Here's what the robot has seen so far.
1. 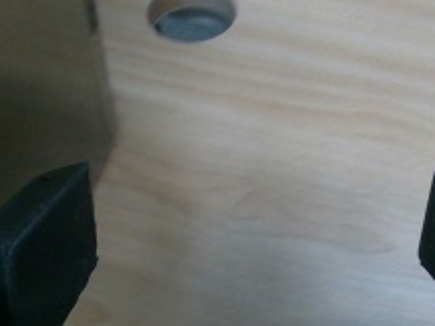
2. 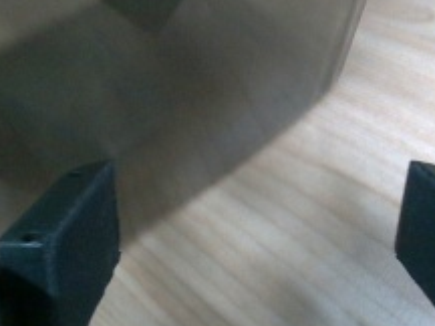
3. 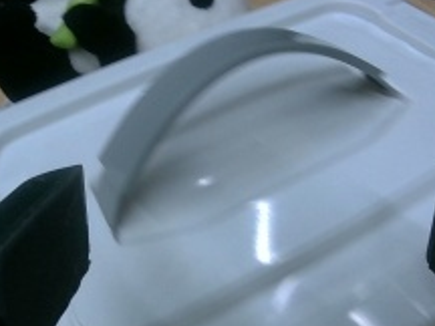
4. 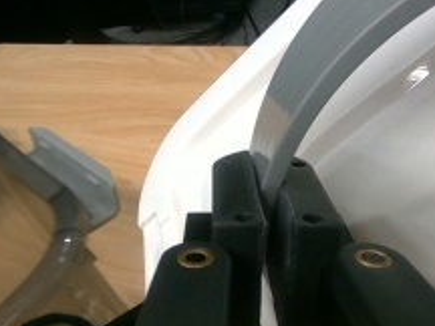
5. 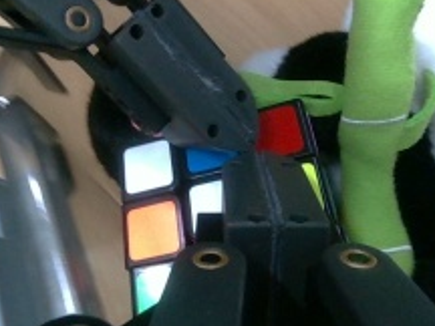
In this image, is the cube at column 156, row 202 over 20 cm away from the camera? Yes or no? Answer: No
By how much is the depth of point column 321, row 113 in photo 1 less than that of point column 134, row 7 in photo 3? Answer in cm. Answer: 13.0 cm
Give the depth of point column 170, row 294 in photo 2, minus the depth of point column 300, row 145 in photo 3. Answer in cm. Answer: -3.5 cm
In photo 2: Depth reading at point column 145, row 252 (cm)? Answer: 14.4 cm
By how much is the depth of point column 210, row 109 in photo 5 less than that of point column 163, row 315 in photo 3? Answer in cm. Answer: 2.8 cm
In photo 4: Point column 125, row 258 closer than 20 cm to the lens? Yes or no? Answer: No
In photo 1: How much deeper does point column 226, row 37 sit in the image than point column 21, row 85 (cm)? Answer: 10.2 cm
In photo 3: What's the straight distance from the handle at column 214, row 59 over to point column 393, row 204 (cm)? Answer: 7.8 cm
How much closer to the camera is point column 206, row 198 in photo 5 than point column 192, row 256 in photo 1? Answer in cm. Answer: 6.9 cm
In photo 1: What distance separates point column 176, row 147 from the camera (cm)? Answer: 19.7 cm
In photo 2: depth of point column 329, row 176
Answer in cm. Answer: 15.5 cm
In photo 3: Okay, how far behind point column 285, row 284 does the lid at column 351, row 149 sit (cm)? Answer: 3.5 cm
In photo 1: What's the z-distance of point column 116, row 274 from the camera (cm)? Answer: 16.6 cm
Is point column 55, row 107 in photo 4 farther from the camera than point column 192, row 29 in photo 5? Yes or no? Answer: Yes
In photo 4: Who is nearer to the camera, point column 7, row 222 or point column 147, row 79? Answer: Point column 7, row 222
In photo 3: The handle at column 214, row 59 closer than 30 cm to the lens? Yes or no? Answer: Yes
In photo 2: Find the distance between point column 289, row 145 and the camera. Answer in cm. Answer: 16.4 cm
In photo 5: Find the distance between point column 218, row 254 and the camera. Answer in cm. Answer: 7.0 cm
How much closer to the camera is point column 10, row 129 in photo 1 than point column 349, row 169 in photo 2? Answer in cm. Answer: 3.7 cm
